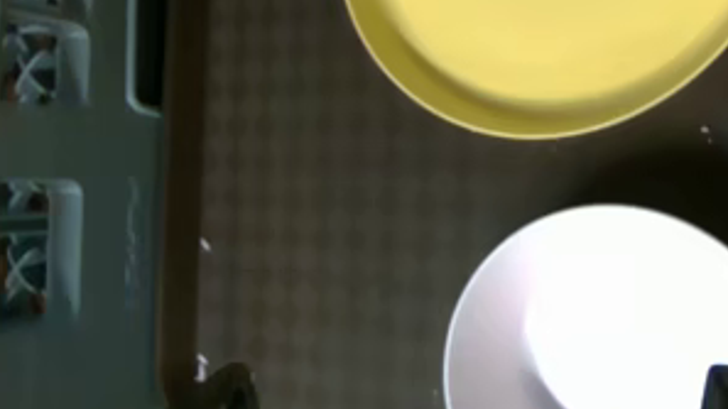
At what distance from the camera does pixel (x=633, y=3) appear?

29.0 cm

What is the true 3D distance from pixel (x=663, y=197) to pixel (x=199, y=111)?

23.3 cm

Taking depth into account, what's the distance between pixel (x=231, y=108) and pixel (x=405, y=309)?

13.5 cm

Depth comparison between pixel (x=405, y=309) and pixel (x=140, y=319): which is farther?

pixel (x=140, y=319)

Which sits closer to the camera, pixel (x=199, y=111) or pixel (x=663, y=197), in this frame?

pixel (x=663, y=197)

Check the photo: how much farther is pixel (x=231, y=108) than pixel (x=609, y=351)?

10.6 cm

